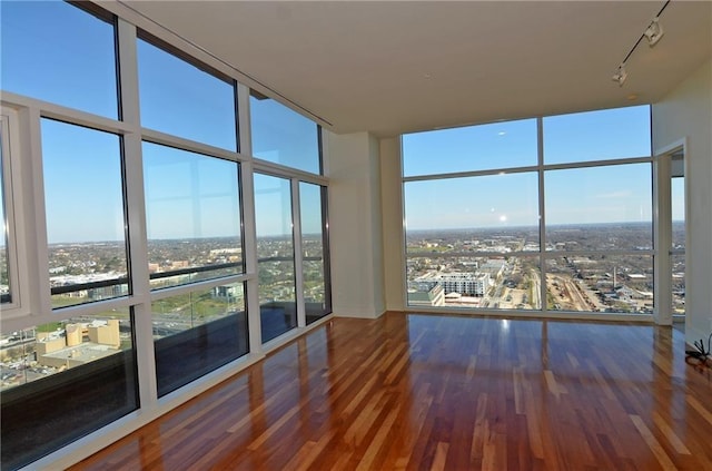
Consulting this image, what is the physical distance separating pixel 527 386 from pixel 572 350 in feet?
4.19

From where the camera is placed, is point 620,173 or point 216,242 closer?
point 216,242

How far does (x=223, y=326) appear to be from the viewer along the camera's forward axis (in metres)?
3.95

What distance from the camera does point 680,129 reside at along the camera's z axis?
14.4 feet

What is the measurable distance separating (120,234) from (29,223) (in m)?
0.63

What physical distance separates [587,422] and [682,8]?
3.06 metres

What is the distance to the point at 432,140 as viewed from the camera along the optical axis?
6.30m

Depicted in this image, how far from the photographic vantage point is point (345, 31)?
2916mm

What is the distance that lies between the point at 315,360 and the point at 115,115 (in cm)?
295

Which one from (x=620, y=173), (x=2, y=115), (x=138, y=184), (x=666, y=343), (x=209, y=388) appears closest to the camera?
(x=2, y=115)

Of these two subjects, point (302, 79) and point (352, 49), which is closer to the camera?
point (352, 49)

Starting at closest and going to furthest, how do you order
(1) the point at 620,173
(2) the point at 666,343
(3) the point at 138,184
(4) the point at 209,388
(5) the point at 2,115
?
(5) the point at 2,115 < (3) the point at 138,184 < (4) the point at 209,388 < (2) the point at 666,343 < (1) the point at 620,173

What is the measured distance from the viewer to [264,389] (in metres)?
3.42

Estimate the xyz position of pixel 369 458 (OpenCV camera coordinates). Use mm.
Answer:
(86, 1373, 2326)

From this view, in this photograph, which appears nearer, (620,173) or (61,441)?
(61,441)

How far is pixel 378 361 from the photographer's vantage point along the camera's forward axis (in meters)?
4.04

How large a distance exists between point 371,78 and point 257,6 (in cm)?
150

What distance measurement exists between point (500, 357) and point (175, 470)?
3.14m

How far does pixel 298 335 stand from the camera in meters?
5.11

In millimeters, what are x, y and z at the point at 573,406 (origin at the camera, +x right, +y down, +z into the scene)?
(1667, 1313, 2891)

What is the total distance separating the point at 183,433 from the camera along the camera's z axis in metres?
2.69

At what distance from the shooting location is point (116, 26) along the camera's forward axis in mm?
2822

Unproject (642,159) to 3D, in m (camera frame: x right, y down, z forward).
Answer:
(4.00, -1.06, 5.27)
